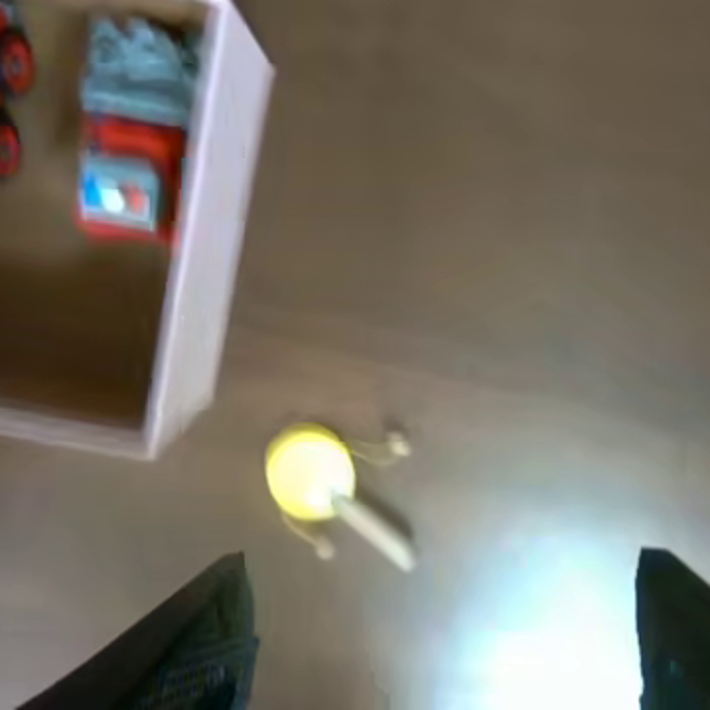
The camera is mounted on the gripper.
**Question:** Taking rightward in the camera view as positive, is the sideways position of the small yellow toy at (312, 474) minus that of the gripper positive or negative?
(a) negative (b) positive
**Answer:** a

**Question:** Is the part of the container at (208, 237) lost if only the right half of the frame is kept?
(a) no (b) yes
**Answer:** b

